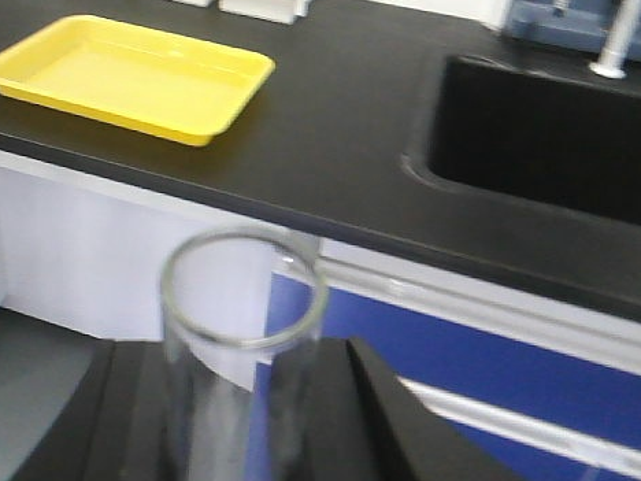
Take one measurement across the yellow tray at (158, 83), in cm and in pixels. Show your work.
Real size ≈ 33.6 cm
Opposite edges: (8, 49), (246, 104)
Size in pixels = √((246 − 8)² + (104 − 49)²) = 244 px
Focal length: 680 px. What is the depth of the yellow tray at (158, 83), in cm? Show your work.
Depth = focal length × real size ÷ size in pixels = 680 × 33.6 ÷ 244 = 93.6 cm
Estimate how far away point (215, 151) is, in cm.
80.9
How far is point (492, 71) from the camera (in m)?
1.11
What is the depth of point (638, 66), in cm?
114.2
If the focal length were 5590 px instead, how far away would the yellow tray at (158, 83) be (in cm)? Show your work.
Depth = focal length × real size ÷ size in pixels = 5590 × 33.6 ÷ 244 = 769.8 cm
